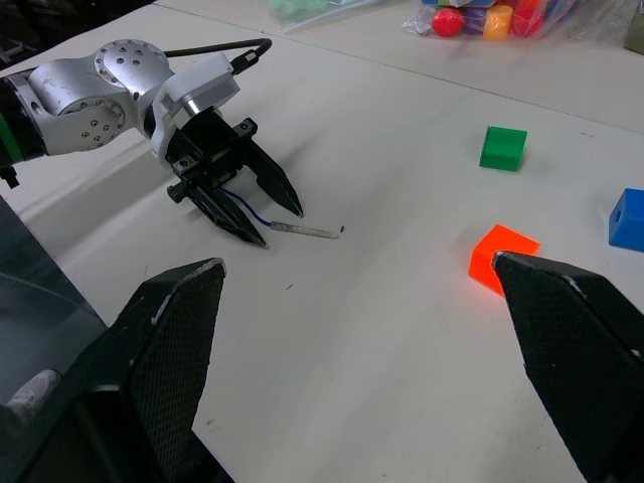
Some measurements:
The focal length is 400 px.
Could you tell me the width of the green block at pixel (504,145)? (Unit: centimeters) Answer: Looks like 2.9 cm.
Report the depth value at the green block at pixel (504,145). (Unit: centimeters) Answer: Depth: 31.4 cm.
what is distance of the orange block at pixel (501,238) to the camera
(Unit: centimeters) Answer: The depth is 24.4 cm.
